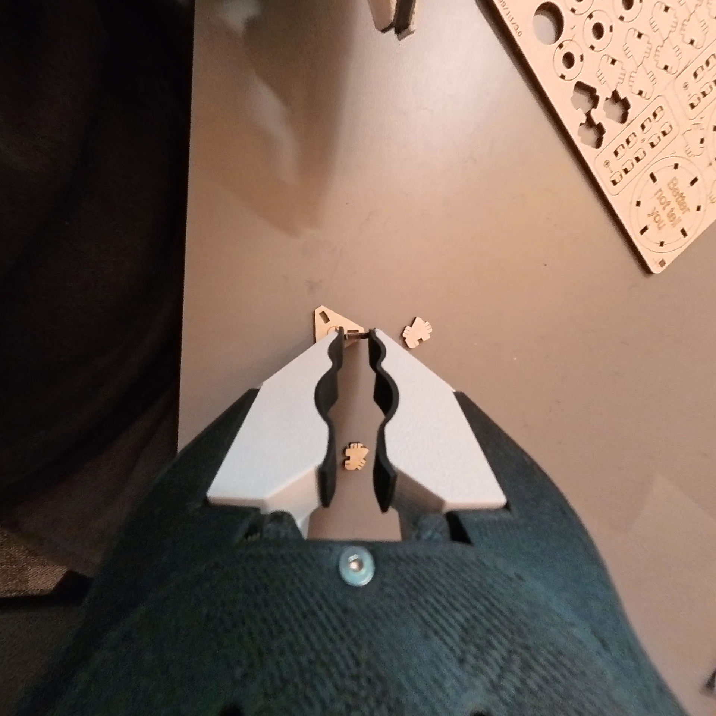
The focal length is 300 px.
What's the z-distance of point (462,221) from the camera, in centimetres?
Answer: 16.5 centimetres
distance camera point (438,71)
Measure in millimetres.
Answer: 149 millimetres
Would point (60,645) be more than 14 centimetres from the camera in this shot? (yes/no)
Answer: yes
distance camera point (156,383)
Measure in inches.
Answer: 6.6 inches
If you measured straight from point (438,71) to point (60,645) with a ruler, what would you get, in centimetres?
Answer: 44.9 centimetres
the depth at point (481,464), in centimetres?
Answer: 7.1 centimetres
